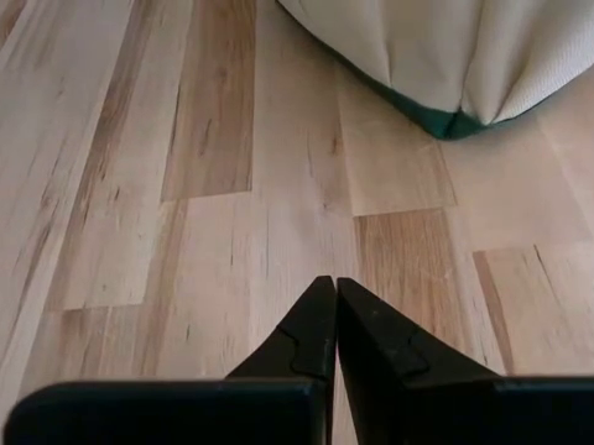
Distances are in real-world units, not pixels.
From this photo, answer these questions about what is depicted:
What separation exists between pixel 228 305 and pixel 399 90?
0.404 feet

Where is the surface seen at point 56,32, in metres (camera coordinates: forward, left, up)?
(0.274, 0.166, 0.131)

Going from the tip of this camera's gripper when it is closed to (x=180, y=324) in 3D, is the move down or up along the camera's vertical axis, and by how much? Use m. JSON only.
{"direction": "down", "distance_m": 0.021}

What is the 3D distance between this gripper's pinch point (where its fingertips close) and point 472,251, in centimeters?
7.2

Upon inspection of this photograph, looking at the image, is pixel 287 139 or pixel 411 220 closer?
pixel 411 220

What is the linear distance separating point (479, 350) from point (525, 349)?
0.049 feet

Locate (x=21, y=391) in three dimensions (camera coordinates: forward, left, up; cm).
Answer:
(14.9, 10.3, -6.3)

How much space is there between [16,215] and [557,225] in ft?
0.79

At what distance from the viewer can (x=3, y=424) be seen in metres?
0.14

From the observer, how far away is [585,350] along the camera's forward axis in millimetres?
130

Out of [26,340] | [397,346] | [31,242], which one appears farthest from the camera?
[31,242]

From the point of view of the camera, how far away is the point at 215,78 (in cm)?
22.7

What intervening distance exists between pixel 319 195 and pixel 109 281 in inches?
3.80

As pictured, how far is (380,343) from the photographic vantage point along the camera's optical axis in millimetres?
68

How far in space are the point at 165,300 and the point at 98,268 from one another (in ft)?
0.12

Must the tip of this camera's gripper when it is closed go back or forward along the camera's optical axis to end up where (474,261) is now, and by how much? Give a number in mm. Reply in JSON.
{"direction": "forward", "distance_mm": 42}

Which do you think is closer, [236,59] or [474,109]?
[474,109]

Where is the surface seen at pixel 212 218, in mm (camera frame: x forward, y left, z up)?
(178, 38, 2)

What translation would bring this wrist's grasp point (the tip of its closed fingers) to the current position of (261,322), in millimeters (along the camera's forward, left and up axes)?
(42, 25, -19)

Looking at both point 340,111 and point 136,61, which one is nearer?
point 340,111

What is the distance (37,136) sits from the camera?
0.727 feet

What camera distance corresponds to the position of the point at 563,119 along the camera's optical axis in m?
0.18

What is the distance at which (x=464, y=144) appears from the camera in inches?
7.11

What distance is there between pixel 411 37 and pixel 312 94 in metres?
0.06

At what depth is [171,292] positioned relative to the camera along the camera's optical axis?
0.16 m

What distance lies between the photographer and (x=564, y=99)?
18.6 cm

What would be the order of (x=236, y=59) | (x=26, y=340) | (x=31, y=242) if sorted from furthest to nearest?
(x=236, y=59)
(x=31, y=242)
(x=26, y=340)
